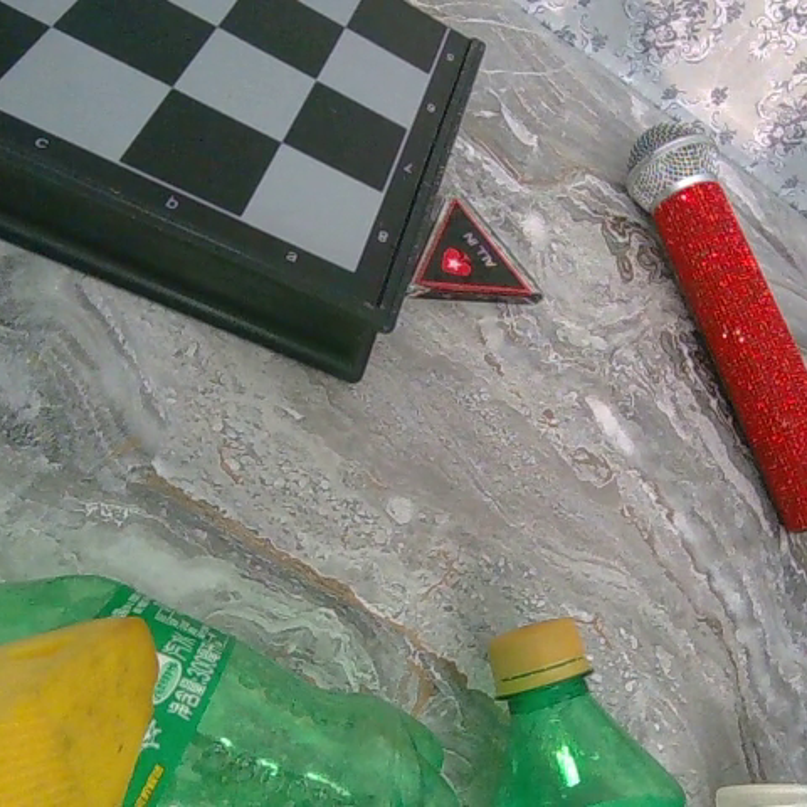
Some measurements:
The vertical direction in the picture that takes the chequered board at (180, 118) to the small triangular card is down.
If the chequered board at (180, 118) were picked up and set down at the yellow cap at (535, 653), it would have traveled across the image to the right.
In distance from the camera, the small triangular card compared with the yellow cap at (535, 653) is farther.
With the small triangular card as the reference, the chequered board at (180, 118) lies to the left in the picture.
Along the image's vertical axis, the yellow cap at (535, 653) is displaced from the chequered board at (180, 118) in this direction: down.
